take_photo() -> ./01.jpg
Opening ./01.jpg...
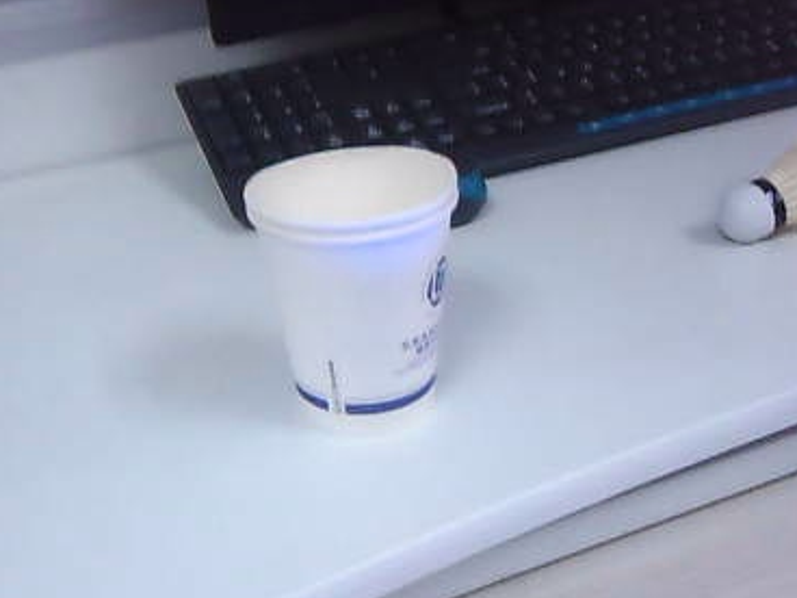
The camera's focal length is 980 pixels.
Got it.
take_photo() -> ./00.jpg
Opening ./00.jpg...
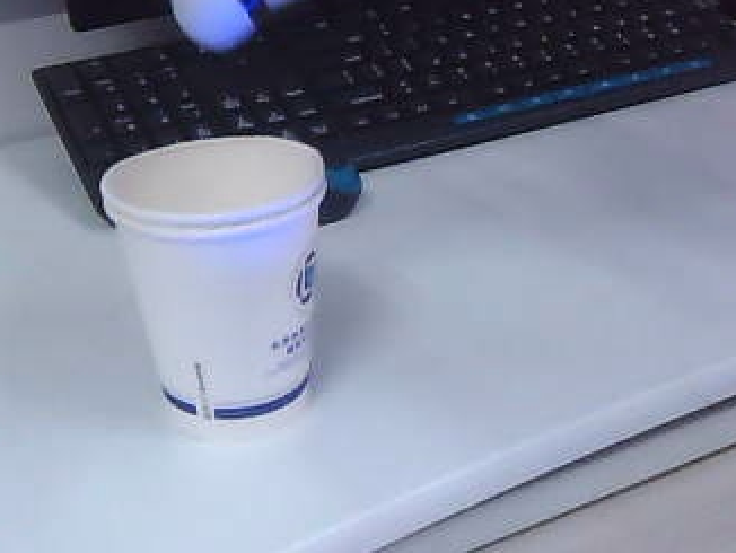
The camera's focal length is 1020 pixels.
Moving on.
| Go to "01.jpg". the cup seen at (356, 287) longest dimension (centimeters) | 9.6 |
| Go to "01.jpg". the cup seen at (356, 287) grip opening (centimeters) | 6.1 |
